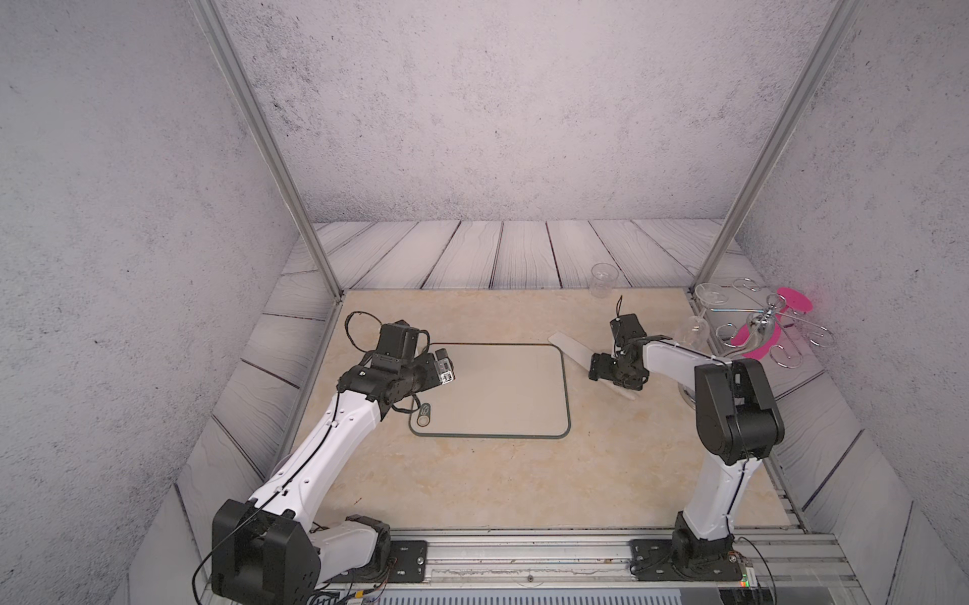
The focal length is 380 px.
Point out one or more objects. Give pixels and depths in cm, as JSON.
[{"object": "metal base rail", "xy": [773, 557], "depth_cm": 75.7}, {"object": "clear plastic measuring cup", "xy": [604, 275], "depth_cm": 122.1}]
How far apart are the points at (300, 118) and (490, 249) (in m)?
0.574
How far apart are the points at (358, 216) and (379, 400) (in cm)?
69.4
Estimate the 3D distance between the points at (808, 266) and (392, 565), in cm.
106.4
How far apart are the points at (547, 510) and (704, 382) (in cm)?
46.1
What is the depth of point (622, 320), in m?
0.841
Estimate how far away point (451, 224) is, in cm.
109.0
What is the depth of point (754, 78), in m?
0.816
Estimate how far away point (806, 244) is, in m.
0.836
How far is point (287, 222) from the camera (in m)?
1.013
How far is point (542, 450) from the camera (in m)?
0.896
